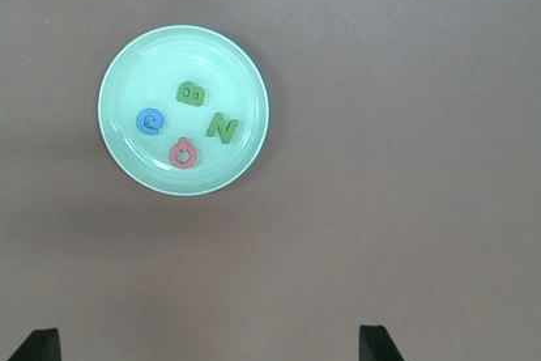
Can you estimate how wide the green plate at pixel column 183, row 103 actually is in cm? -> 19.8 cm
